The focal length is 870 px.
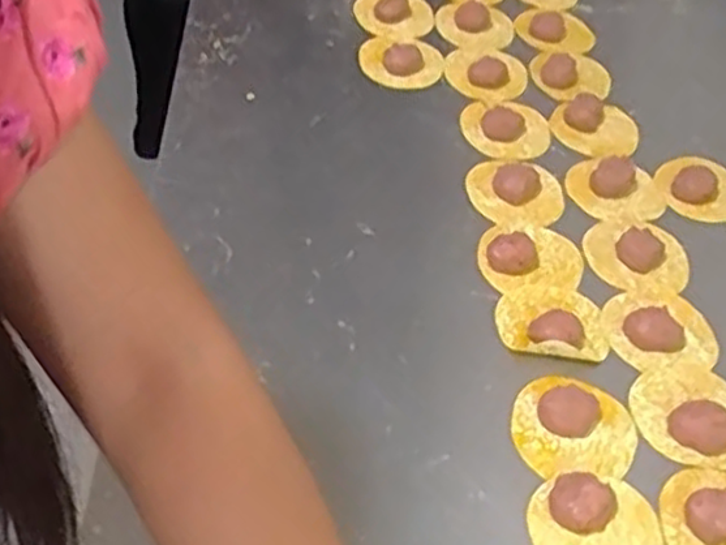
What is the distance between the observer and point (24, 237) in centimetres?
28.4

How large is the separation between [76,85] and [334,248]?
0.418 meters

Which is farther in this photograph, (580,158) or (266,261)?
(580,158)

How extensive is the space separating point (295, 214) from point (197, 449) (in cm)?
38.3

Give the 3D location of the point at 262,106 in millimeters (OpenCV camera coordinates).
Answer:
(-91, -150, 786)

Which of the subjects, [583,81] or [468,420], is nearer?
[468,420]

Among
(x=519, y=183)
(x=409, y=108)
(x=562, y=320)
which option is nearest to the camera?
(x=562, y=320)

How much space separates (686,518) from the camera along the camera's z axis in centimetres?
54.3

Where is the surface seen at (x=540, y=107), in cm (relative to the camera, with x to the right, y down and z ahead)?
(17.2, -16.0, 84.5)

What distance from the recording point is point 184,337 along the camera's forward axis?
1.075ft

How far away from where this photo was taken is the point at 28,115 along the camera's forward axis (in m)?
0.255

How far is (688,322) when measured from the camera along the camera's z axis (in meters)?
0.647

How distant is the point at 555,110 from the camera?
32.61 inches

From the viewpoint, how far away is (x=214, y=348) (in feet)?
1.099

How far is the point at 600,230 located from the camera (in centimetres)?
72.0

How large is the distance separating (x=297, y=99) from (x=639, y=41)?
0.446m

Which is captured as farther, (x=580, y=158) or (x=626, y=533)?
(x=580, y=158)

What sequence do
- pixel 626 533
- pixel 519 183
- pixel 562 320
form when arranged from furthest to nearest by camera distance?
pixel 519 183 → pixel 562 320 → pixel 626 533

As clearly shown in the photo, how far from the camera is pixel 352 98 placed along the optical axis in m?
0.819

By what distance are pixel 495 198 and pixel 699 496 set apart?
291 mm

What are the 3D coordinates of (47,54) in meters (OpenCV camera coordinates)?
(-0.095, -0.066, 0.261)

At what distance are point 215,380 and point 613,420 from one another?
350 millimetres

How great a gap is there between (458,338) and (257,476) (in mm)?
320
